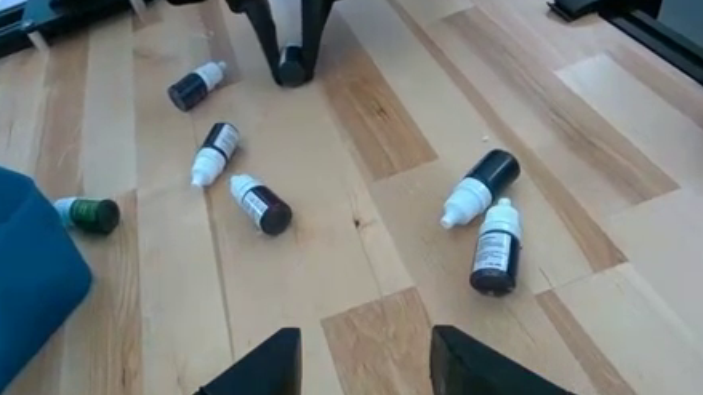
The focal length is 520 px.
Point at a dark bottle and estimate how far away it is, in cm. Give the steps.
Location: (498, 248)
Endpoints: (477, 243), (520, 250)
Size in pixels = √((520 − 477)² + (250 − 243)²) = 44 px
Actual size ≈ 1.8 cm
Depth = focal length × actual size ÷ size in pixels = 520 × 1.8 ÷ 44 = 21.3 cm
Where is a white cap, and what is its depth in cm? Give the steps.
Location: (470, 200)
Endpoints: (442, 226), (484, 184)
Size in pixels = √((484 − 442)² + (226 − 184)²) = 59 px
Actual size ≈ 2.8 cm
Depth = focal length × actual size ÷ size in pixels = 520 × 2.8 ÷ 59 = 24.7 cm
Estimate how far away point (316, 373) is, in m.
0.22
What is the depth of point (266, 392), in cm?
7.5
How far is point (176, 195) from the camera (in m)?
0.32
